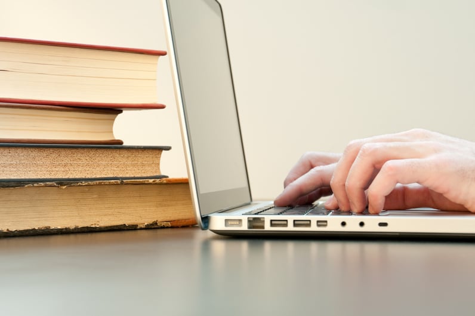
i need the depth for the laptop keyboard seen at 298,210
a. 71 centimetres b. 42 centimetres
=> a
